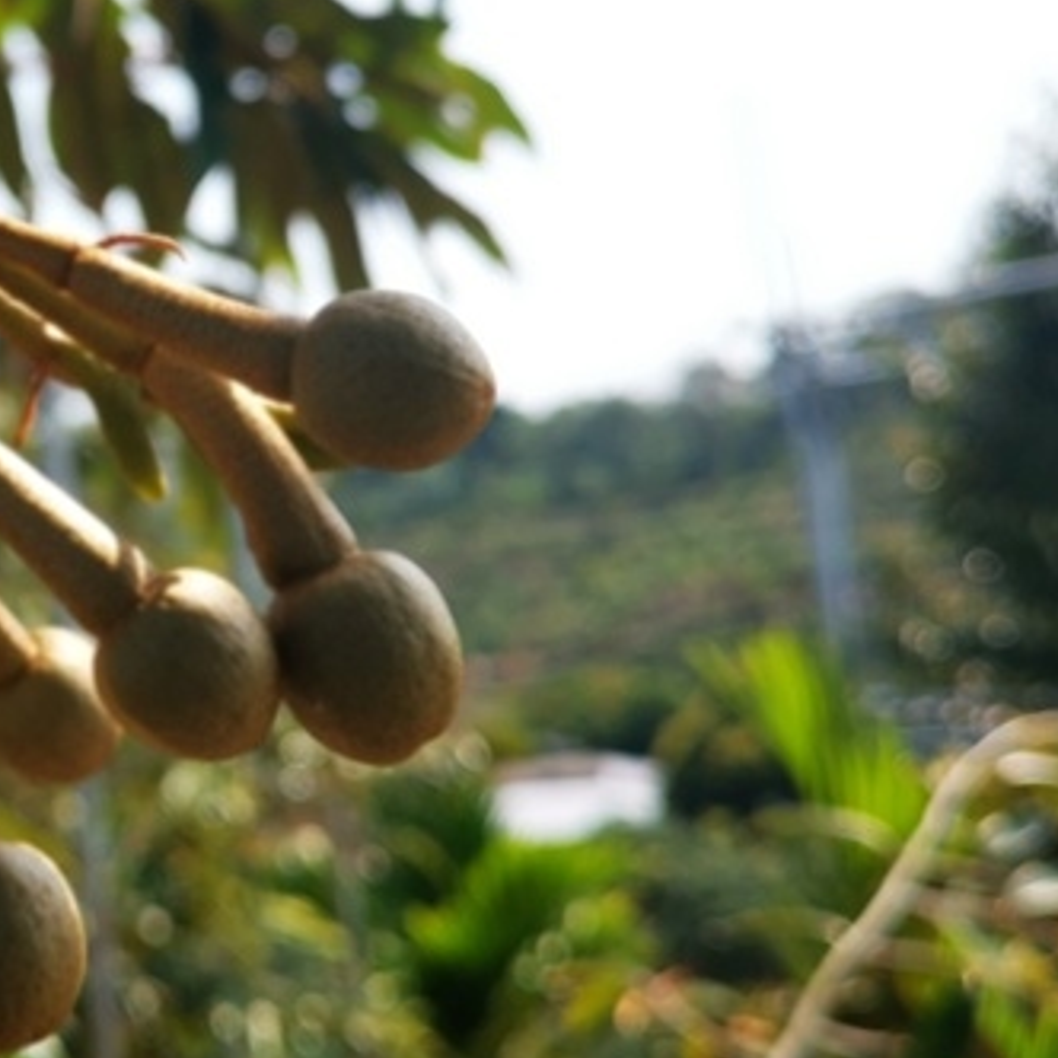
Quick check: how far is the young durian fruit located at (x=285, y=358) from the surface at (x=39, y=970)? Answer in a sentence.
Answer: It comes to 7.0 centimeters.
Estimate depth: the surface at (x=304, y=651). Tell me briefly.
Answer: 34.7 centimeters or so.
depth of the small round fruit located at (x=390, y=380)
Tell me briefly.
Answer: 33.8 centimeters from the camera.
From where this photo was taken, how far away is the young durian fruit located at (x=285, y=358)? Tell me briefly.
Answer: 34.9 centimeters from the camera.
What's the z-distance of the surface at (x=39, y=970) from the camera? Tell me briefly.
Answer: 34.8 centimeters or so.
